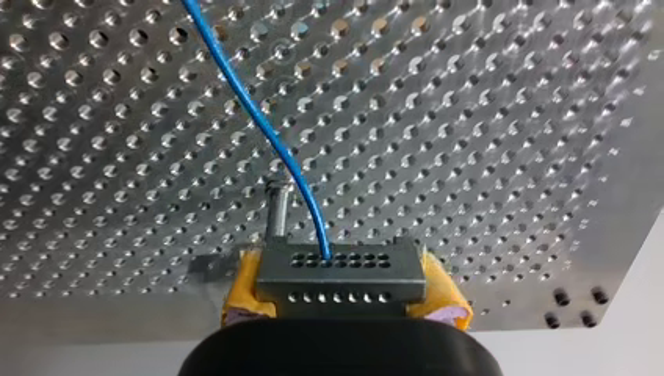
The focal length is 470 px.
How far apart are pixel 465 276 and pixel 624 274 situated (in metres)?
0.118

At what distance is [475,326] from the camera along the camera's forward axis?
396 mm

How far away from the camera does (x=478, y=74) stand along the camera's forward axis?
0.252m

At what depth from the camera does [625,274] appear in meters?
0.357

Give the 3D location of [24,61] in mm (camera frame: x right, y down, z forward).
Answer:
(-160, -72, 244)

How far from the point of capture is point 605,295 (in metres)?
0.372

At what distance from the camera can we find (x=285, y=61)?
9.68 inches

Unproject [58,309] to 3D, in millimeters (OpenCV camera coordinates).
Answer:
(-216, 85, 372)

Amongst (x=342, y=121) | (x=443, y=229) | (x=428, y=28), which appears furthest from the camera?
(x=443, y=229)

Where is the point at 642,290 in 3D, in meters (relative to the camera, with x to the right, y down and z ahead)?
(0.241, 0.070, 0.369)

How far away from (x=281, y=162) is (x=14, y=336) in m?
0.291

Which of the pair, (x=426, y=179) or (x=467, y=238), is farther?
(x=467, y=238)

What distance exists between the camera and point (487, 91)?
0.261m

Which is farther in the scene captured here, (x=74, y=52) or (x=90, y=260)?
(x=90, y=260)

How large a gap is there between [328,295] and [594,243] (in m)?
0.289

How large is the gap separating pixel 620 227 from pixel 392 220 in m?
0.158

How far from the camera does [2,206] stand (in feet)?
1.000

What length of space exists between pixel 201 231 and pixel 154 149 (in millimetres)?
68

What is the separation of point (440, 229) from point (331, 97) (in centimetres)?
12.5

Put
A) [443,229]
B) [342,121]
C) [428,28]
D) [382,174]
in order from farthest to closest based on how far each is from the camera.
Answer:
[443,229] → [382,174] → [342,121] → [428,28]

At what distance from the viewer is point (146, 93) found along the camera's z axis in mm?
256

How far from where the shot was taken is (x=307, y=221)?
317mm

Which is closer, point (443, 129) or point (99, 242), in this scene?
point (443, 129)
